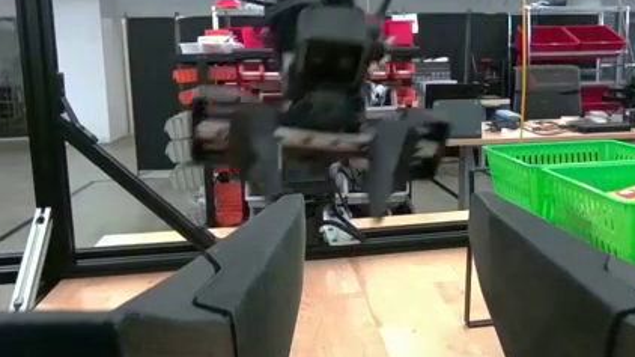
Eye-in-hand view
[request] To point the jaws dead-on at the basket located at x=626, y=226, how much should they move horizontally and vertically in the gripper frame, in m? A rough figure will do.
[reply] 0.17 metres to the right / 0.11 metres down
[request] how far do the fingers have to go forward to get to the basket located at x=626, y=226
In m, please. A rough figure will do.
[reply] 0.17 metres
